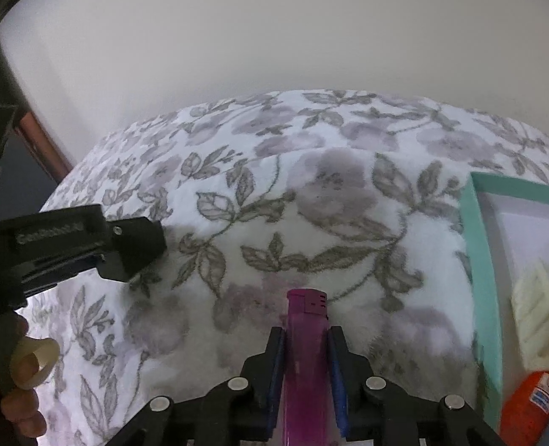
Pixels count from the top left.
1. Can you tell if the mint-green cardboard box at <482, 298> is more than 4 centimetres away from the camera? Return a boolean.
true
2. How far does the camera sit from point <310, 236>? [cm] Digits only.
16.5
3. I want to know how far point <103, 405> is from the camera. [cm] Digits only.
12.3
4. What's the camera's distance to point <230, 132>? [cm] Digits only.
29.9
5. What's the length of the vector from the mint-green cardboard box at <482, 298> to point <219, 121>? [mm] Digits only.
348
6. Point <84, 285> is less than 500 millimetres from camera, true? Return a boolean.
true
